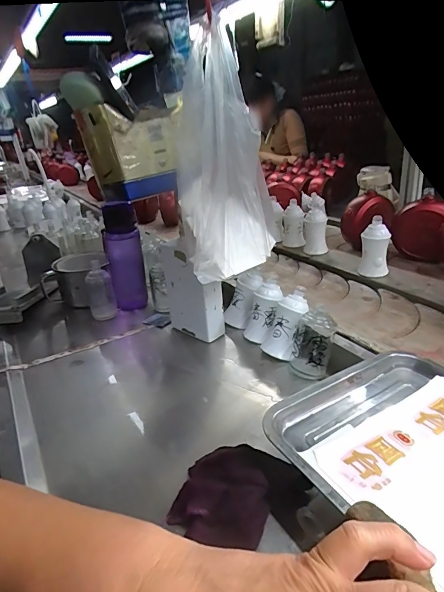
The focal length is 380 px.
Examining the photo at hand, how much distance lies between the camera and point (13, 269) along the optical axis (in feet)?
3.647

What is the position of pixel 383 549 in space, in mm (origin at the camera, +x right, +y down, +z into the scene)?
(75, 117, 174)

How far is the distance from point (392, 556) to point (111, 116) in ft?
1.928

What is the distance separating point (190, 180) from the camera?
538 mm

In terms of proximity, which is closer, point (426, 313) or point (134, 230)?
point (426, 313)

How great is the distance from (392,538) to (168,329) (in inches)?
23.52

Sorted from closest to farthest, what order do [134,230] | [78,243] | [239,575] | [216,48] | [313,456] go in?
[239,575]
[313,456]
[216,48]
[134,230]
[78,243]

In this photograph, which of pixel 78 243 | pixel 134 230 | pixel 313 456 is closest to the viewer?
pixel 313 456

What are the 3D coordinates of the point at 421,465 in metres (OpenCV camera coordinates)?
(0.190, 0.161, 0.359)

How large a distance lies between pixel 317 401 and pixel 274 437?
0.088 metres

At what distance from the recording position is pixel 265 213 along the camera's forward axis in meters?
0.627

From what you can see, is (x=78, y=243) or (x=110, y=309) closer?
(x=110, y=309)

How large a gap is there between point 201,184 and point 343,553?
454mm

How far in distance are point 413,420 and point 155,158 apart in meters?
0.500

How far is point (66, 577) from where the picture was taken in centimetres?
17.4

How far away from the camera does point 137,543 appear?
183 mm

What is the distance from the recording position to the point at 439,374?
471 mm

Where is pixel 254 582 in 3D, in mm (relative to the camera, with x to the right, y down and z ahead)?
(14, 128, 167)

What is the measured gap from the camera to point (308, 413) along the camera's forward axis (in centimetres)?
42.1

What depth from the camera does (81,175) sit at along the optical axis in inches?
102.24

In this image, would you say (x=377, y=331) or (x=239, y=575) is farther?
(x=377, y=331)

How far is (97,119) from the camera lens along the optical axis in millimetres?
542

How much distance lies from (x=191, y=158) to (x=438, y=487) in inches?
18.55
